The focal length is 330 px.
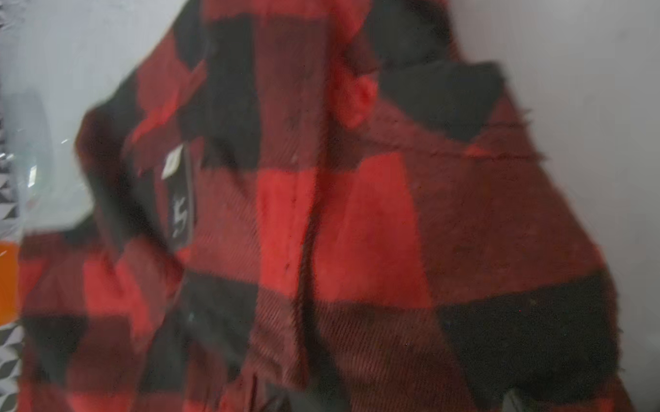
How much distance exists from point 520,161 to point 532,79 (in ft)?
0.076

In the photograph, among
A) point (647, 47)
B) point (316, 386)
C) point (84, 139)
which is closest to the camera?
point (647, 47)

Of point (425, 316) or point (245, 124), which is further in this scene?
point (245, 124)

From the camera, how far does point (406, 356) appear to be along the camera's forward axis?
0.311 feet

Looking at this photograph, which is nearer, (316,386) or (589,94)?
(589,94)

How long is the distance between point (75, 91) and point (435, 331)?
0.397m

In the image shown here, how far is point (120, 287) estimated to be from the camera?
21.8 cm

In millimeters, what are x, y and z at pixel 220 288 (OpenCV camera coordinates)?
(-45, 32, 139)

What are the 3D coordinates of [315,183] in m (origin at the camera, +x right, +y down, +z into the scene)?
(-0.004, -0.007, 0.108)

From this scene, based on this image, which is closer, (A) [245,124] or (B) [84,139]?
(A) [245,124]

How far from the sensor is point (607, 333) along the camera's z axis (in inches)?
3.03

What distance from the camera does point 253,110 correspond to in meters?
0.122

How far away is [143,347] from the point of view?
0.659 ft

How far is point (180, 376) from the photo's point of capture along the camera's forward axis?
0.175 meters

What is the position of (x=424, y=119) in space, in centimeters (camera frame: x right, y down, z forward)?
(2.8, -2.4, 9.5)

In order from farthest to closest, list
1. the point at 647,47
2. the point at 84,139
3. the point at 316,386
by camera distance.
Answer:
the point at 84,139, the point at 316,386, the point at 647,47

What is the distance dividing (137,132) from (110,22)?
0.410 ft

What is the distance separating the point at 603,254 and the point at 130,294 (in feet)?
0.777

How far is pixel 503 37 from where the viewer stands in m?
0.093

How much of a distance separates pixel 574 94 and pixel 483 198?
36 mm

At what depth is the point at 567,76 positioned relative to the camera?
0.085 meters

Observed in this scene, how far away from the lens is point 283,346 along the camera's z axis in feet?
0.373

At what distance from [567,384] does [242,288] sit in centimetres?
10.8
